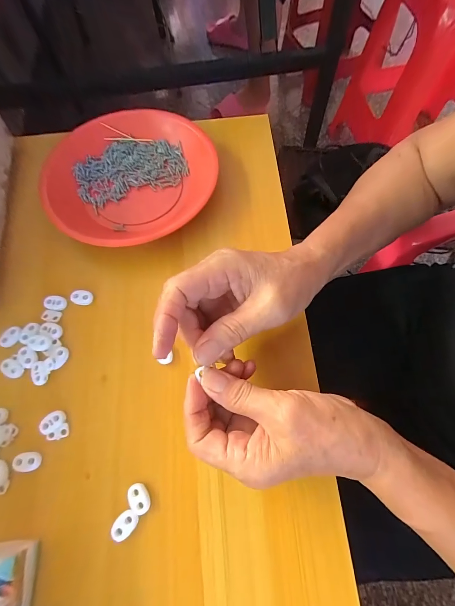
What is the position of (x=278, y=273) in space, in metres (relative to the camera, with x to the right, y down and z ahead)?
(0.036, -0.019, 0.206)

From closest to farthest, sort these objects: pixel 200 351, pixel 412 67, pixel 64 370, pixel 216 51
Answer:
pixel 200 351 → pixel 64 370 → pixel 412 67 → pixel 216 51

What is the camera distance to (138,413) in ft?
0.848

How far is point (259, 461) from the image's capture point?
17.1 centimetres

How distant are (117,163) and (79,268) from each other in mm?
149

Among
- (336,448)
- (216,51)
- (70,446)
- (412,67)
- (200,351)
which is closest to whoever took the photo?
(336,448)

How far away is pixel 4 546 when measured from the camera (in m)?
0.210

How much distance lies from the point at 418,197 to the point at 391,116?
2.481 ft

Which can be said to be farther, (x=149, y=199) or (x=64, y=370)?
(x=149, y=199)

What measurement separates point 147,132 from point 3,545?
0.433 metres

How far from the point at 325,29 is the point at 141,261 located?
1.359 metres

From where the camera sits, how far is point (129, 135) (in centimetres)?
38.4

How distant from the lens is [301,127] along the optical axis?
114.6 cm

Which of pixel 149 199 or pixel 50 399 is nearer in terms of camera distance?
pixel 50 399

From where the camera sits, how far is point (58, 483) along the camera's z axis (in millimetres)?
238

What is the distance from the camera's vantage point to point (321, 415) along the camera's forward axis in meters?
0.175

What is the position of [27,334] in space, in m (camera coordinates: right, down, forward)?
(-0.195, 0.034, 0.288)

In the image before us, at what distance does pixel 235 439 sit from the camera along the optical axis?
18.6 cm

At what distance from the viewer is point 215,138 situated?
0.380 m

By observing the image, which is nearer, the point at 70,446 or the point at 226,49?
the point at 70,446

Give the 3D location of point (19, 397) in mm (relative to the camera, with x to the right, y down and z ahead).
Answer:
(-191, 89, 268)

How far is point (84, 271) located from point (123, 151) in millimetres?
171

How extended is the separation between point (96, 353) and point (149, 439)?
9.6 centimetres
